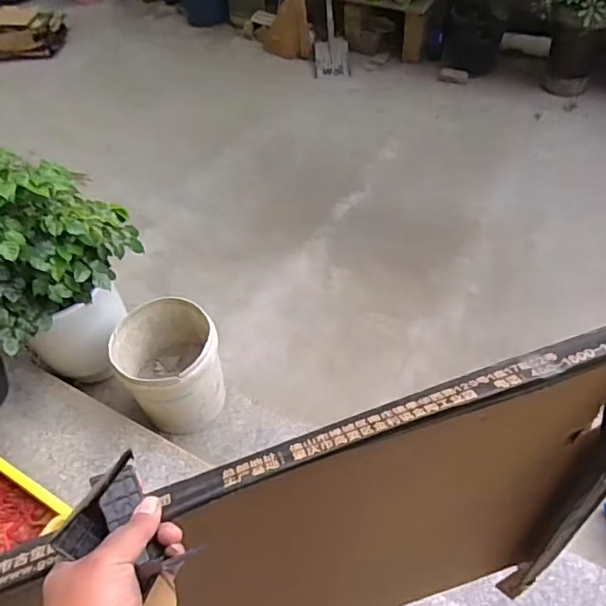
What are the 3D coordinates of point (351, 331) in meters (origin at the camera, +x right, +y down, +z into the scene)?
(0.197, 0.115, 2.219)

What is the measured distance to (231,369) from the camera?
2.09 metres

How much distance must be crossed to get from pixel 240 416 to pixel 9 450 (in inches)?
27.90

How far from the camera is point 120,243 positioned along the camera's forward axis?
1.64 m

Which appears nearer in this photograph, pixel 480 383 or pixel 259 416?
pixel 480 383

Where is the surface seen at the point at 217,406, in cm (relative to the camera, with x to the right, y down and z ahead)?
(-28.0, 33.7, 179.6)

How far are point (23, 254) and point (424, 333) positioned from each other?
4.787ft

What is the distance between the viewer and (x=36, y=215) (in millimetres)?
1479

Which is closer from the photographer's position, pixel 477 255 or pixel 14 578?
pixel 14 578

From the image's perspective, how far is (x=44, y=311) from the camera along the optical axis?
1.58 metres

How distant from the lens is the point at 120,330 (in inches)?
66.55

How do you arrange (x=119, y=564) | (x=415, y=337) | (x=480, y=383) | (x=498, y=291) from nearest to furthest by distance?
(x=119, y=564) → (x=480, y=383) → (x=415, y=337) → (x=498, y=291)

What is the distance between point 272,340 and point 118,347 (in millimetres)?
697

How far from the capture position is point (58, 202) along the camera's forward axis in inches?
62.84

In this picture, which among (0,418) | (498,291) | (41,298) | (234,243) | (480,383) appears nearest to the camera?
(480,383)

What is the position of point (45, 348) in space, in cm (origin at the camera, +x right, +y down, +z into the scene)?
(-88.3, 15.8, 188.6)

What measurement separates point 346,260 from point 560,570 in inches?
57.46

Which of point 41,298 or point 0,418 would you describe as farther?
point 0,418

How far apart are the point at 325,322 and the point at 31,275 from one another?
1.14 meters

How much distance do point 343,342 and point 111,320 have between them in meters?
0.89

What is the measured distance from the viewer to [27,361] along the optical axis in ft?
6.13

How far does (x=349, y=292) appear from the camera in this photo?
2.33 meters

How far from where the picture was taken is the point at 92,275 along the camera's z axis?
1.57 m
